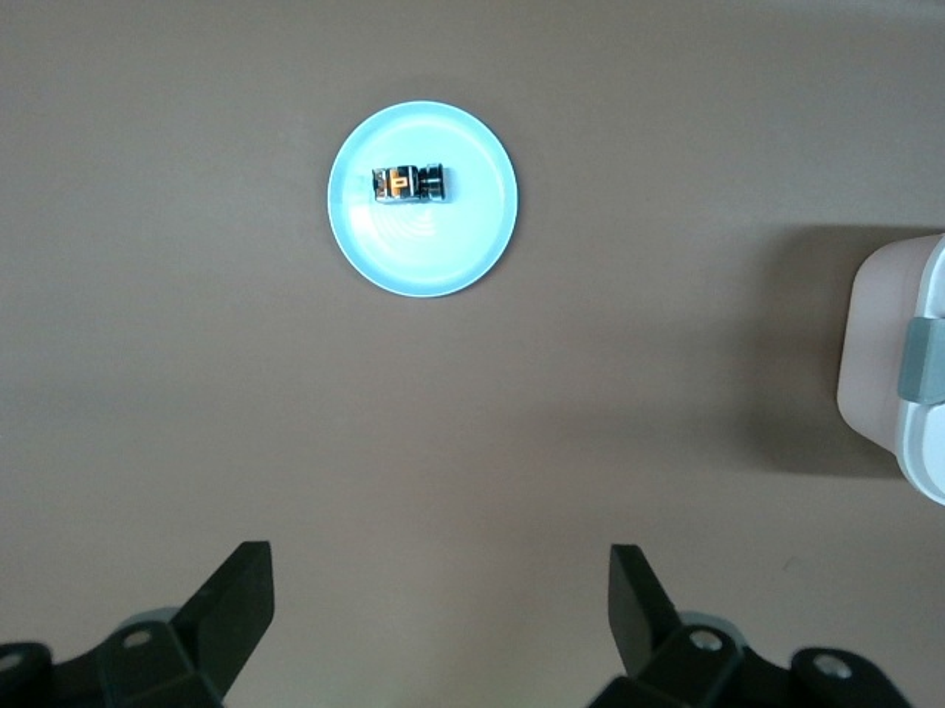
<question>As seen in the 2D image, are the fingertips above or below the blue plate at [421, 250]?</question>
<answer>below</answer>
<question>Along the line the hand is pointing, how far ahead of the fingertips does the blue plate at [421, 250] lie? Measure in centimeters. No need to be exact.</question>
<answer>43</answer>
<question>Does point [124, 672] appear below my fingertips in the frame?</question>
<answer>yes</answer>
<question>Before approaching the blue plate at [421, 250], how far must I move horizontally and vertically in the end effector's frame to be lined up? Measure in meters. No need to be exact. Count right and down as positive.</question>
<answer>(-0.05, -0.14)</answer>
